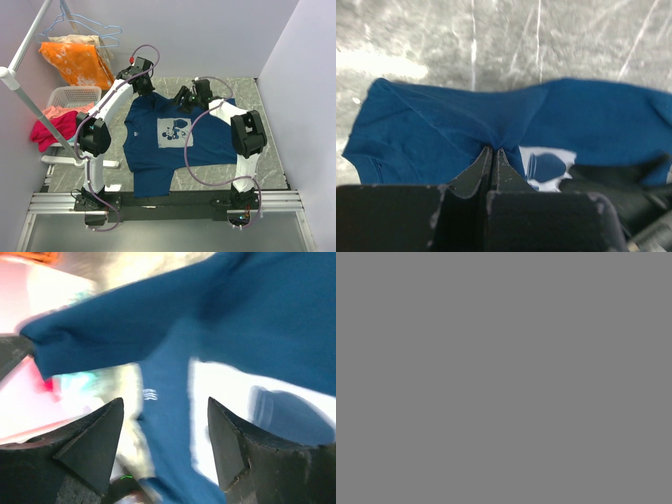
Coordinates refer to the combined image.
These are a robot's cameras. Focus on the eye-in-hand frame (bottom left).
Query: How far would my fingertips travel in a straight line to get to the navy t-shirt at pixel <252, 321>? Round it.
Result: Roughly 0.11 m
